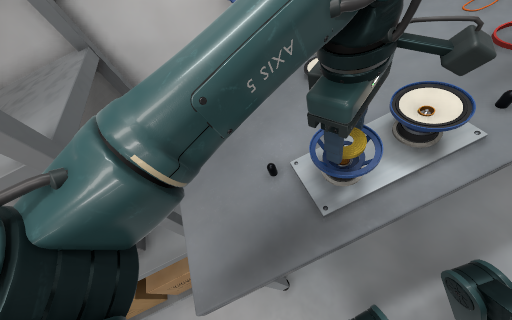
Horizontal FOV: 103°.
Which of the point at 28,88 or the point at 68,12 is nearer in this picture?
the point at 28,88

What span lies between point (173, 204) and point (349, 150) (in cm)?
25.6

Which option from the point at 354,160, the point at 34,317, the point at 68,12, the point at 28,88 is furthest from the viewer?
the point at 68,12

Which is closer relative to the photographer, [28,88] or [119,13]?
[28,88]

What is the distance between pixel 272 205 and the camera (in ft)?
1.25

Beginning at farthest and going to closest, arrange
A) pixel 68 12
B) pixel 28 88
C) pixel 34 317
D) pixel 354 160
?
pixel 68 12
pixel 28 88
pixel 354 160
pixel 34 317

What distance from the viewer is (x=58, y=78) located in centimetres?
41.6

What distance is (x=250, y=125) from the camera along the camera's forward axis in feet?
1.69

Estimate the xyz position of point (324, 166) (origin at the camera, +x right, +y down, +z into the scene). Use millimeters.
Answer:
(105, 10, 316)

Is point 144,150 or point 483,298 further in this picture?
point 483,298

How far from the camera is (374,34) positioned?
15.7cm

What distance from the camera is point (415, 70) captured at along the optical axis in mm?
464

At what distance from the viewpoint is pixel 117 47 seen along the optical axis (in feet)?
1.78

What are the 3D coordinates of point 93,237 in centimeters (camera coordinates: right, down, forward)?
(-8.6, 4.1, 10.9)

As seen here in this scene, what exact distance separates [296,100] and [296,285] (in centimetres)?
88.6

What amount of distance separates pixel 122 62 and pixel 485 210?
154.5 cm

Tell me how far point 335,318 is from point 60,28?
1.30 metres

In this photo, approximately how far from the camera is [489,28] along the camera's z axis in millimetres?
470

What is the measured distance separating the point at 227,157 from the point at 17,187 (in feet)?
1.27

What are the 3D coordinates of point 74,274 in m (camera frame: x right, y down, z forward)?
(-0.091, 0.058, 0.103)

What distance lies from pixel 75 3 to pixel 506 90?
0.90 metres

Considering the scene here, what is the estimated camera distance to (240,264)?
1.119 feet

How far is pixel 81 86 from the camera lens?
1.284 ft
